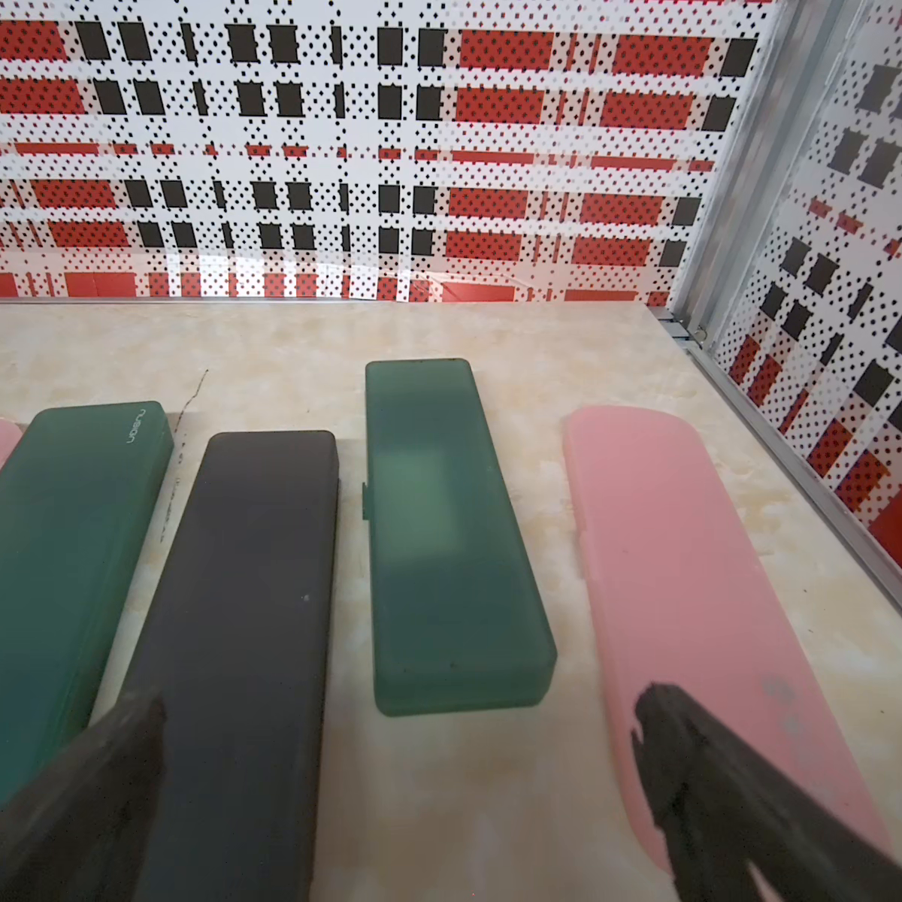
The frosted green case located at [449, 538], when compared with the pink case located at [675, 562] in the photo, sits on the left.
Taking the black case located at [246, 625] as reference, the frosted green case located at [449, 538] appears on the right side in the photo.
